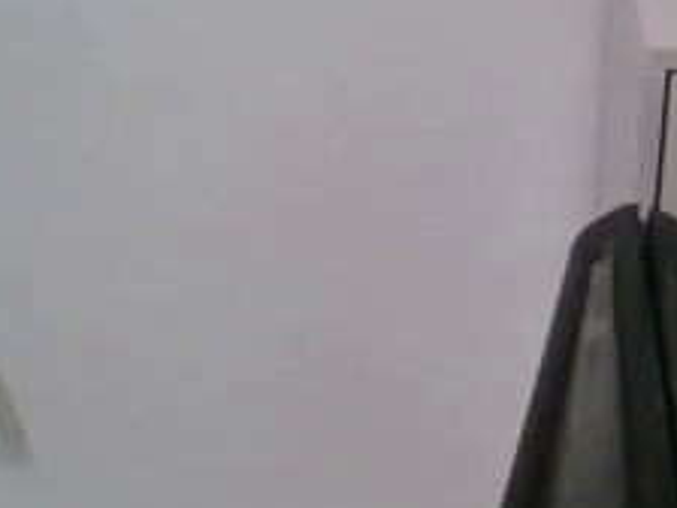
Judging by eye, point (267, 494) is 0.842 m from the camera.
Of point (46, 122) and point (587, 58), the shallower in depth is point (587, 58).
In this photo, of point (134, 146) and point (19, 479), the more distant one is point (19, 479).
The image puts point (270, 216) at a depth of 0.682 m.
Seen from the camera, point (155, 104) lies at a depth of 0.649 m.
